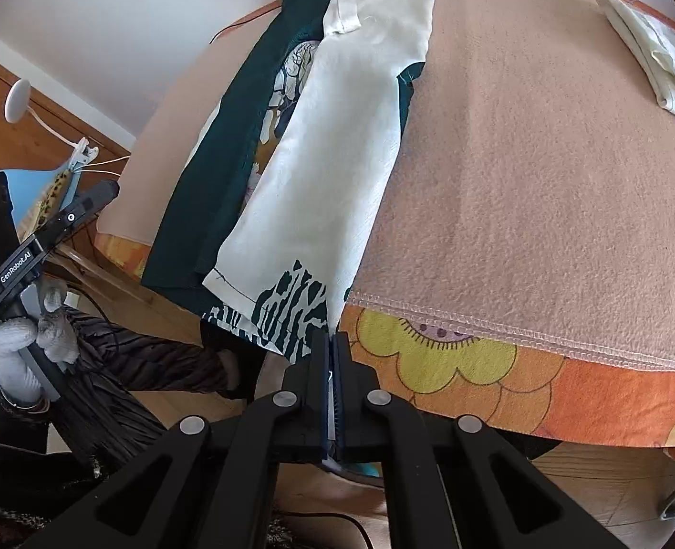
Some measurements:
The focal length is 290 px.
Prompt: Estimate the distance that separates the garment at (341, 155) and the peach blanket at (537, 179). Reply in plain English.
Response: Straight line: 12.3 centimetres.

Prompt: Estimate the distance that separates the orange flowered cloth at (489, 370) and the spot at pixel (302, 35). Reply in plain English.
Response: Straight line: 35.4 centimetres.

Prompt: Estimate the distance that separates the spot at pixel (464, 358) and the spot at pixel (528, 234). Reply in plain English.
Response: Straight line: 7.2 centimetres.

